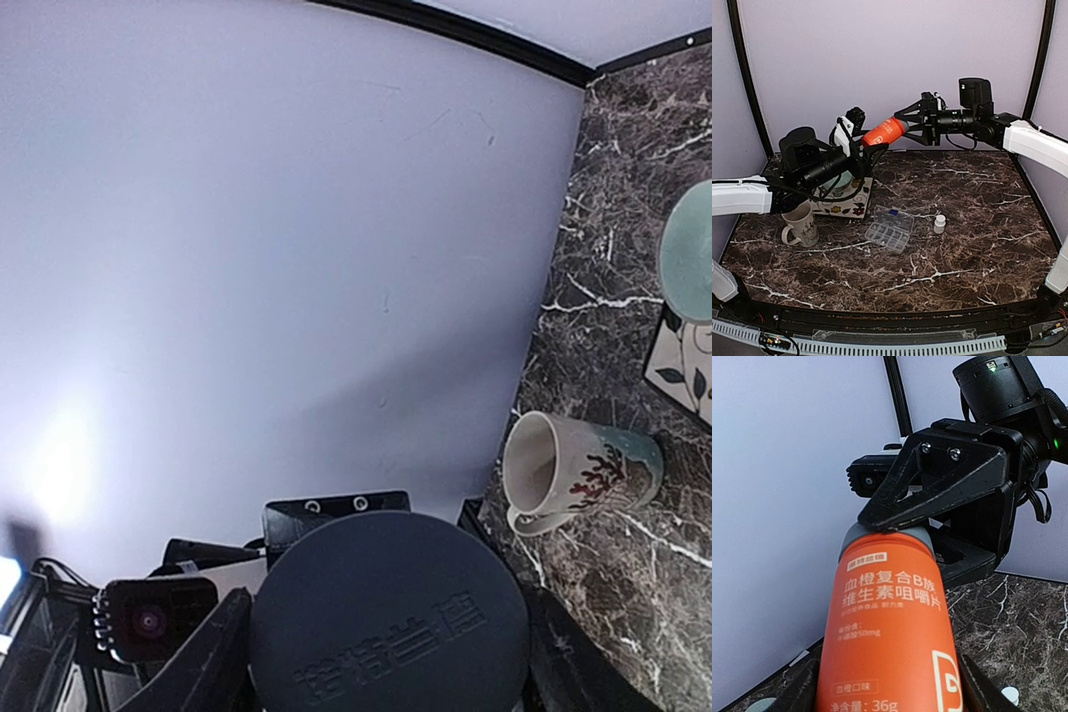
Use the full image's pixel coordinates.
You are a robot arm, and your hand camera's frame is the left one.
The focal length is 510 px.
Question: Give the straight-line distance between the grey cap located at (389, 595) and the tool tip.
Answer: 15 mm

